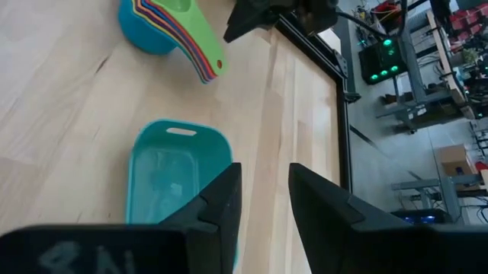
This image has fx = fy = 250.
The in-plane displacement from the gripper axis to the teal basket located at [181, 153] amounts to 0.087 m left and 0.070 m down.
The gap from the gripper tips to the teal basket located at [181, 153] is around 0.211 m.
